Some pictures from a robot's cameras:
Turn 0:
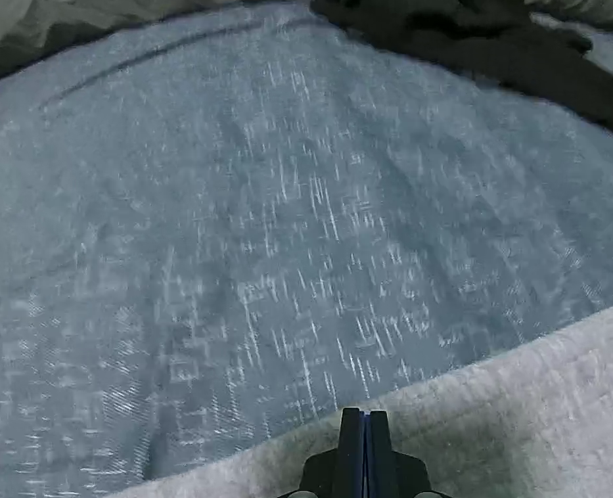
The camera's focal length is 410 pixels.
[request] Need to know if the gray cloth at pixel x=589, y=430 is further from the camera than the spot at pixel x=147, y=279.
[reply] no
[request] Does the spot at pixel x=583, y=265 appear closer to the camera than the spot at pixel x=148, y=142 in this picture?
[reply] yes
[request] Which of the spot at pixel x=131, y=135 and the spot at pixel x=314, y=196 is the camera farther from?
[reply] the spot at pixel x=131, y=135
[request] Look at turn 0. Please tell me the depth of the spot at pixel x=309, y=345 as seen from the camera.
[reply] 133 mm
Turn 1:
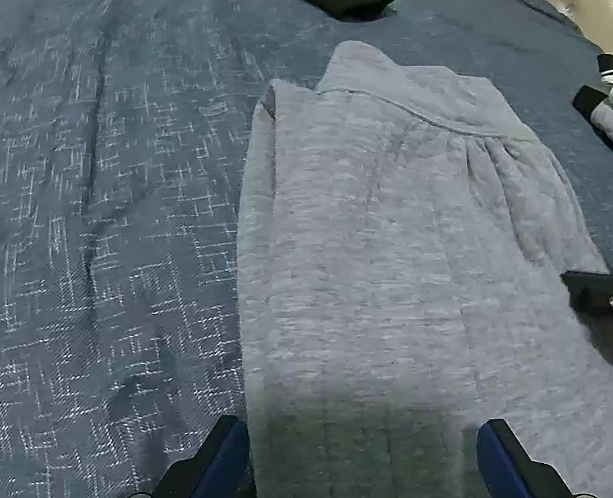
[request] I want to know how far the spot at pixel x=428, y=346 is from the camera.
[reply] 146 mm
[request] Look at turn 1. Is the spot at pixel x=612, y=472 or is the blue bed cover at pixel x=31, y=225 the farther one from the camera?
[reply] the blue bed cover at pixel x=31, y=225
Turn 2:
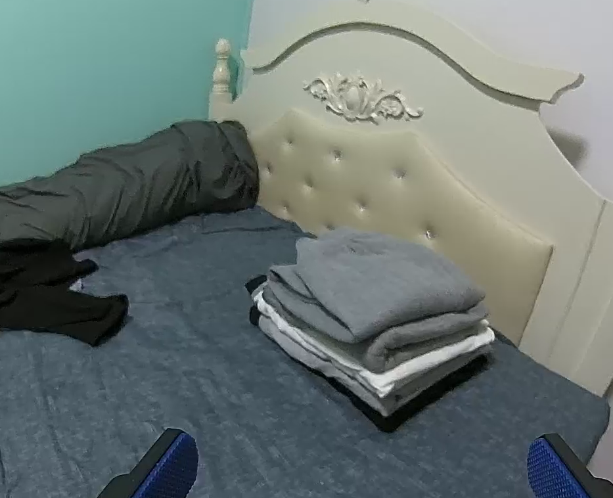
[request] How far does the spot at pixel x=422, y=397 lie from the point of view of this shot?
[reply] 558 mm
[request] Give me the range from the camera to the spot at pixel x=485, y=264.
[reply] 690 mm
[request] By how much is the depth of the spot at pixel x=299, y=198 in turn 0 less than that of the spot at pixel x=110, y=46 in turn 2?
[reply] 859 mm
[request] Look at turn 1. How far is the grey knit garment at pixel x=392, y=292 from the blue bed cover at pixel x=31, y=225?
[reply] 169 mm
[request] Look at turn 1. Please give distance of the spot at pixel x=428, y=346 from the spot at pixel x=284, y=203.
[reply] 80 mm
